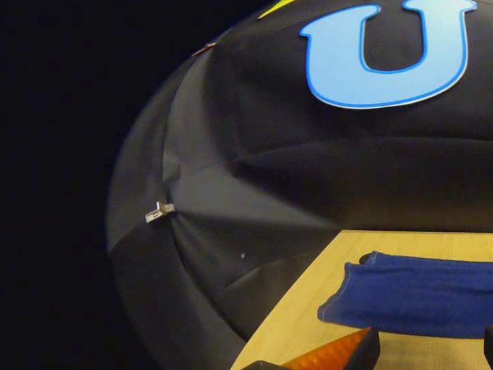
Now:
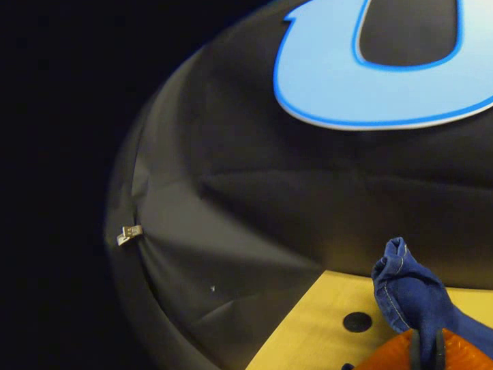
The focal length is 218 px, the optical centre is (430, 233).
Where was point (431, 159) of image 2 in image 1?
[413, 124]
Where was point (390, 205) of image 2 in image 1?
[390, 160]
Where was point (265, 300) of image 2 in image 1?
[291, 257]
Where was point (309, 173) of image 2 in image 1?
[333, 142]
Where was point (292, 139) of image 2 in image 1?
[321, 120]
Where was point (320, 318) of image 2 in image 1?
[339, 259]
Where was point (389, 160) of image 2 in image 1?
[387, 128]
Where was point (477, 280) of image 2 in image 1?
[466, 223]
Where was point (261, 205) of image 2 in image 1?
[294, 172]
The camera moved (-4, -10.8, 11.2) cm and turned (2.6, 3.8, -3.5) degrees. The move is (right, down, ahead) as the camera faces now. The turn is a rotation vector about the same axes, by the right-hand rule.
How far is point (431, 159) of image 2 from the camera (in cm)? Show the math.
Same point in image 1: (413, 124)
Lens distortion: too large to triangulate
Depth by eye ≈ 23.4 cm
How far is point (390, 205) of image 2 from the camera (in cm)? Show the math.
Same point in image 1: (390, 160)
Lens distortion: too large to triangulate
Depth by eye ≈ 29.1 cm
